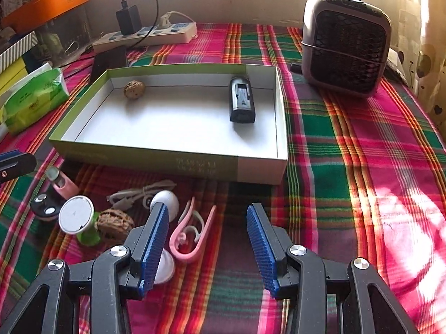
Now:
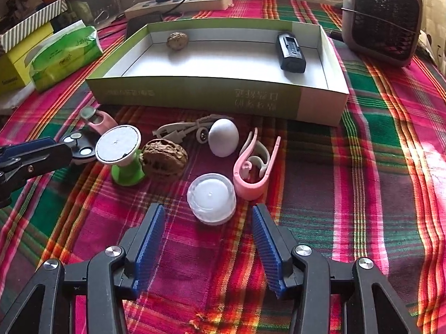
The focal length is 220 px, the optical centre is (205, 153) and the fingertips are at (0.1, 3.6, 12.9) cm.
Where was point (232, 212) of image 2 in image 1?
[171, 274]
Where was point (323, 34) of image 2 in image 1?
[277, 77]
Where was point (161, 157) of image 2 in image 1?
[110, 230]
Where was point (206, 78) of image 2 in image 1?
[150, 150]
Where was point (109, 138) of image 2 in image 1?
[69, 208]
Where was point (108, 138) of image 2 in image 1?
[68, 208]
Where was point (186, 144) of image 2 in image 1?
[135, 209]
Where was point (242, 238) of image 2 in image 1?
[181, 295]
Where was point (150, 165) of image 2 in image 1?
[103, 234]
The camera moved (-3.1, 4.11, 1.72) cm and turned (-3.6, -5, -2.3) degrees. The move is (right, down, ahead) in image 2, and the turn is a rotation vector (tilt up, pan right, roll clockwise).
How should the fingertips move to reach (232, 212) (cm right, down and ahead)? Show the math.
Same point in image 1: (171, 274)
Lens distortion: too large to triangulate
Estimated depth ≈ 12.4 cm
Right of the camera ≈ 1.5 cm
Down from the camera ≈ 3.5 cm
Offset = (right, down, depth) - fingertips = (1.5, 3.5, 12.4) - (0.1, 3.6, 12.9) = (1.4, -0.1, -0.5) cm
Would closing now pinch that exact spot? yes
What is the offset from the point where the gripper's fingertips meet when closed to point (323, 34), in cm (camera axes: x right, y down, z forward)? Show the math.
Same point in image 1: (277, 77)
Lens distortion: too large to triangulate
Estimated depth ≈ 20.0 cm
Right of the camera ≈ 13.5 cm
Down from the camera ≈ -13.7 cm
Offset = (right, down, depth) - fingertips = (13.5, -13.7, 20.0) - (0.1, 3.6, 12.9) = (13.4, -17.3, 7.1) cm
Would closing now pinch that exact spot? no
